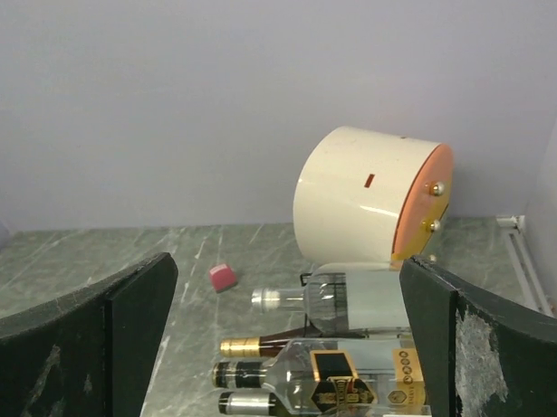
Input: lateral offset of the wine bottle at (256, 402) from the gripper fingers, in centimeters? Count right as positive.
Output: -5.5
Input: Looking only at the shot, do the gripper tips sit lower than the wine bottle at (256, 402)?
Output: no
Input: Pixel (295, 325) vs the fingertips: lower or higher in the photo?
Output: lower
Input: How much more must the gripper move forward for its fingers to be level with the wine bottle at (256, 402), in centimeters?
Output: 6.1
